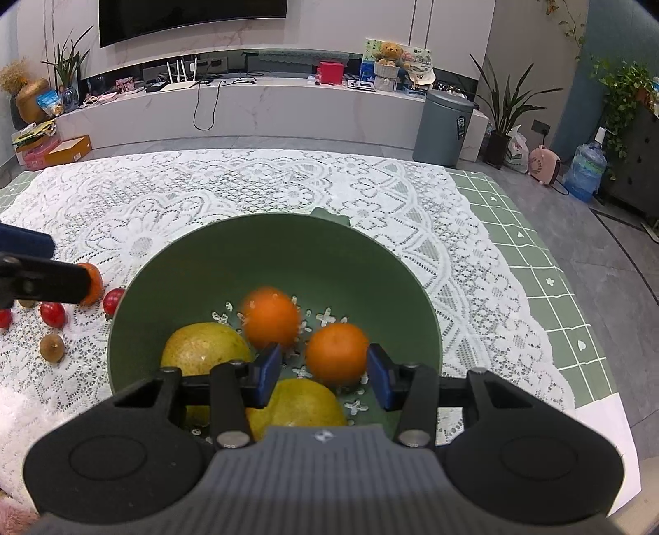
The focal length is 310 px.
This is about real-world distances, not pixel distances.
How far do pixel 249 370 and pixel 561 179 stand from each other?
2.54 metres

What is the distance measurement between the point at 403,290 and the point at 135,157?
22.26 inches

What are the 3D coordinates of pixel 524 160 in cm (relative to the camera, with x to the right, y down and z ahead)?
(132.7, -77.4, 163.1)

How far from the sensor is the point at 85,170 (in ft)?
1.51

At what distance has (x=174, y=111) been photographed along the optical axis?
142.7 centimetres

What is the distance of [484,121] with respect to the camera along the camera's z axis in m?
1.45

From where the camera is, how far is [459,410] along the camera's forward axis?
0.21 meters

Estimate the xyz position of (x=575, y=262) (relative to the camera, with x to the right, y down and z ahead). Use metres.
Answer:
(1.169, -0.067, 1.089)

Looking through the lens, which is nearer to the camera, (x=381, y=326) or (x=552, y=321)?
(x=381, y=326)

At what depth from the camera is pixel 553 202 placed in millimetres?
1489

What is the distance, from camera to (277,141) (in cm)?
155.7

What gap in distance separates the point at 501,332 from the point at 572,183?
2224 mm

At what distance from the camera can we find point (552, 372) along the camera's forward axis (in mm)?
241

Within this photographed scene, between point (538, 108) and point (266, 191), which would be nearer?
point (266, 191)

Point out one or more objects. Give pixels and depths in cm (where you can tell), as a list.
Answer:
- long white media console (263,103): 145.0 cm
- lace tablecloth (246,189)
- wall-mounted television (191,16)

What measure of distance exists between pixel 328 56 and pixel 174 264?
6.052 ft

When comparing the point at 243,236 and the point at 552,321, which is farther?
the point at 552,321

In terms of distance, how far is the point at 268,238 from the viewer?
24.1 cm
